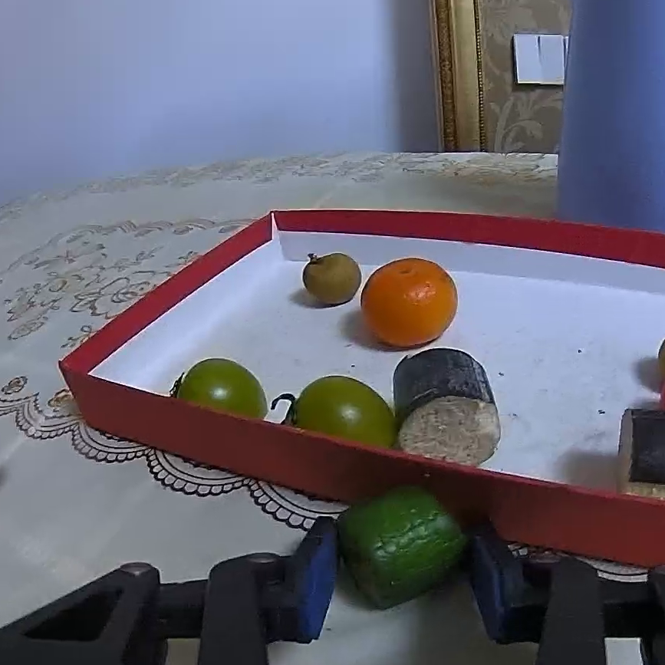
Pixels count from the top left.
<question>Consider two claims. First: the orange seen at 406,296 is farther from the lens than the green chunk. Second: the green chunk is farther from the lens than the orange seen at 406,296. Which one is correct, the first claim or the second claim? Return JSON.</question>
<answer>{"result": "the first claim"}</answer>
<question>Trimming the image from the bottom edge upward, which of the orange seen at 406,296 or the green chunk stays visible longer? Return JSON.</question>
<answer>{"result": "the orange"}</answer>
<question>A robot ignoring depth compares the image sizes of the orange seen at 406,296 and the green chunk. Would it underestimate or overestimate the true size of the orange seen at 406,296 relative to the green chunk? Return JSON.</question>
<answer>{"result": "underestimate"}</answer>
